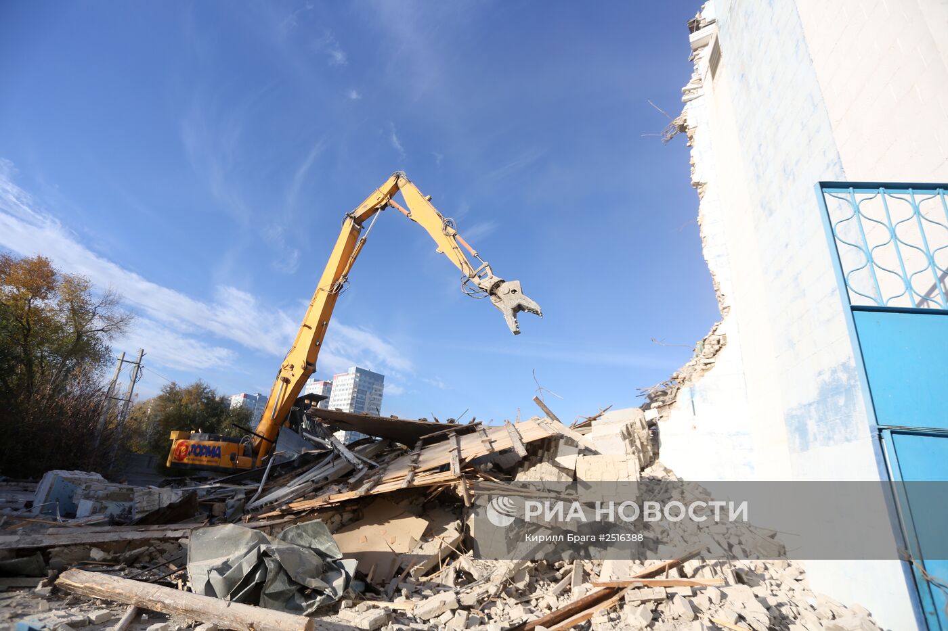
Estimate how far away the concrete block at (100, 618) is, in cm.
384.1
